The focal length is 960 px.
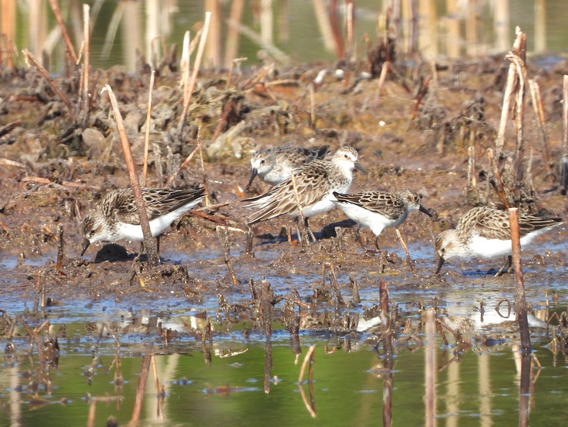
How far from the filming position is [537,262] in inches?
388

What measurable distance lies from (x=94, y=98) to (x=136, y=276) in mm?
5396

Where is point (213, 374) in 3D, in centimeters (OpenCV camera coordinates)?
(-48, 109, 650)

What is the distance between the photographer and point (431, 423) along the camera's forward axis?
186 inches

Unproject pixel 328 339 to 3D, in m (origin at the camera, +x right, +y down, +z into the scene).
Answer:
(0.34, 0.96, 7.28)

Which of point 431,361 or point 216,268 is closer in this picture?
point 431,361

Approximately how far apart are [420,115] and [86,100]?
4786 millimetres

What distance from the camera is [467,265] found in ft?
33.5

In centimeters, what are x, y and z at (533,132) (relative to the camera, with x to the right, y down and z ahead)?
(365, -118, 1399)

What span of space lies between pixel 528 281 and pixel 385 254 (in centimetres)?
149

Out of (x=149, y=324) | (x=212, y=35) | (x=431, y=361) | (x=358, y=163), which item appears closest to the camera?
(x=431, y=361)

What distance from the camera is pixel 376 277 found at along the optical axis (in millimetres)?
9352

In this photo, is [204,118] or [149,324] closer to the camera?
[149,324]

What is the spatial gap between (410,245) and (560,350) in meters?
4.11

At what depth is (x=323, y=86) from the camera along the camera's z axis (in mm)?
16312

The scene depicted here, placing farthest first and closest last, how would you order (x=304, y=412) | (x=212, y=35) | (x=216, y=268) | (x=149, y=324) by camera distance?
(x=212, y=35) > (x=216, y=268) > (x=149, y=324) > (x=304, y=412)

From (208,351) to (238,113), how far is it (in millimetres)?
7486

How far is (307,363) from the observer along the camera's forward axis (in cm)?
654

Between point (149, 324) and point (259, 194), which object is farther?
point (259, 194)

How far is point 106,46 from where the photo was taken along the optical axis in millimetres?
22688

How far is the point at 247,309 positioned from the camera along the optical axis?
7883mm

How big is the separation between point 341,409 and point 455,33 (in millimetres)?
19600

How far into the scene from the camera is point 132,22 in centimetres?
2491
